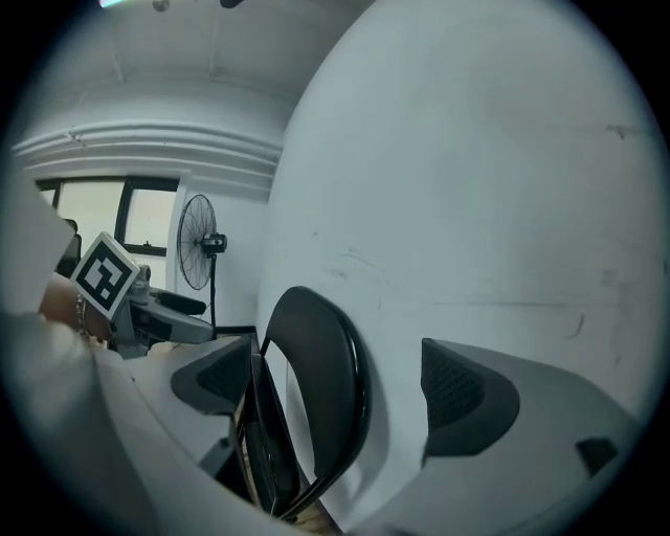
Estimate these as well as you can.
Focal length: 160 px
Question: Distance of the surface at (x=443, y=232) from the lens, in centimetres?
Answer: 12.8 centimetres

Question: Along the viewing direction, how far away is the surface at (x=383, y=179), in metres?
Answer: 0.199 metres

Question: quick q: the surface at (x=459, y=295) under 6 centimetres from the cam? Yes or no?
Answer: no

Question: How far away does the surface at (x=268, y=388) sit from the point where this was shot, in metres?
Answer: 0.291 metres

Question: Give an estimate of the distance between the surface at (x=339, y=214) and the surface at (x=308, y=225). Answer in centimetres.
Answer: 16.1 centimetres

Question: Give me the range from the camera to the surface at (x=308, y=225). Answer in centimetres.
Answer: 42.7 centimetres

